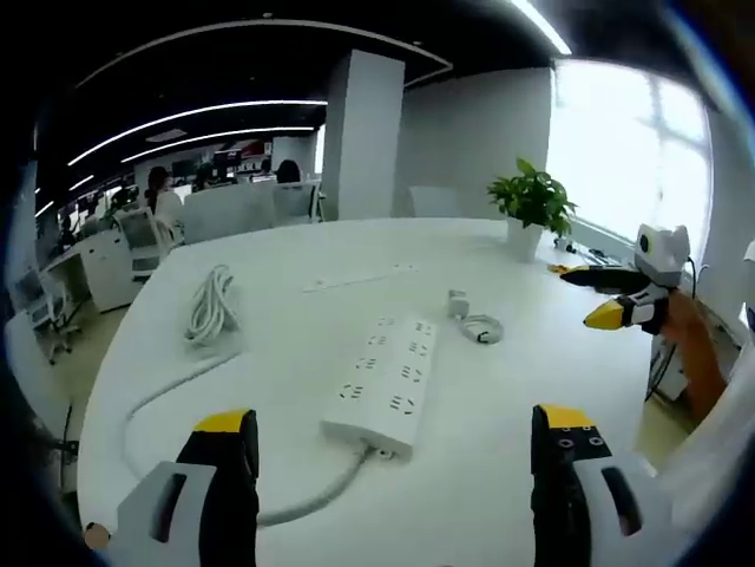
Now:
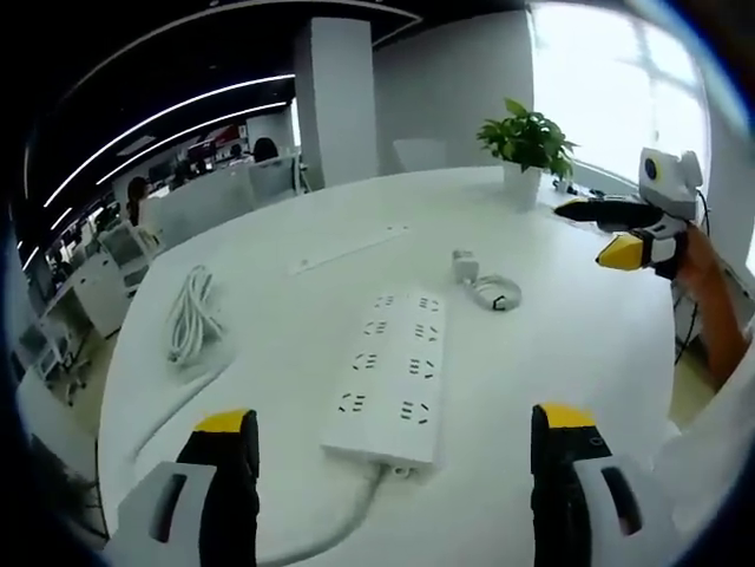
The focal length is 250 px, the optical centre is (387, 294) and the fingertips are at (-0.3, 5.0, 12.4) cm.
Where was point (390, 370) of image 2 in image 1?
[385, 372]
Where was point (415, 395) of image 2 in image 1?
[404, 392]
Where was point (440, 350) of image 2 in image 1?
[428, 363]
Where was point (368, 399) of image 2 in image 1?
[365, 390]
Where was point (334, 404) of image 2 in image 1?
[335, 391]
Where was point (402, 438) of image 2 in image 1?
[390, 422]
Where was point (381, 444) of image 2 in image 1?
[372, 424]
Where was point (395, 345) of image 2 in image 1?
[392, 355]
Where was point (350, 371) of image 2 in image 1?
[352, 369]
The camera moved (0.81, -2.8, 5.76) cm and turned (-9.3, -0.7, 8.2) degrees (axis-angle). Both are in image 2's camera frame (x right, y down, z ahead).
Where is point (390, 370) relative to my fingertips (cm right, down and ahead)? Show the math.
Match in image 1: (385, 372)
Lens distortion: small
Corrected for the turn = (385, 372) rotated by (9.3, 0.7, -8.2) degrees = (396, 329)
Shift in y = 329 - 370 = -41 px
Pixels from centre = 329 - 294 = 35 px
Depth = (focal length * move down - pixels from centre * move ahead) / shift = (250 * (-2.8) - 35 * 5.76) / (-41) = (-700 - 201.6) / (-41) = -901.6 / (-41) = 22.0 cm
Right of the camera: about 0.2 cm
Down from the camera: about 6.9 cm
From the fingertips = (right, down, depth) - fingertips = (0.2, 6.9, 22.0) - (-0.3, 5.0, 12.4) = (0.5, 1.9, 9.6) cm
If I closed now, would that point be between the fingertips? no
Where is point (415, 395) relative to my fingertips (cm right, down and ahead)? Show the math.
Match in image 1: (404, 392)
Lens distortion: small
Corrected for the turn = (404, 392) rotated by (9.3, 0.7, -8.2) degrees = (417, 344)
Shift in y = 344 - 395 = -51 px
Pixels from centre = 344 - 294 = 50 px
Depth = (focal length * move down - pixels from centre * move ahead) / shift = (250 * (-2.8) - 50 * 5.76) / (-51) = (-700 - 288) / (-51) = -988 / (-51) = 19.4 cm
Right of the camera: about 2.3 cm
Down from the camera: about 8.3 cm
From the fingertips = (right, down, depth) - fingertips = (2.3, 8.3, 19.4) - (-0.3, 5.0, 12.4) = (2.6, 3.3, 7.0) cm
If I closed now, would that point be between the fingertips? no
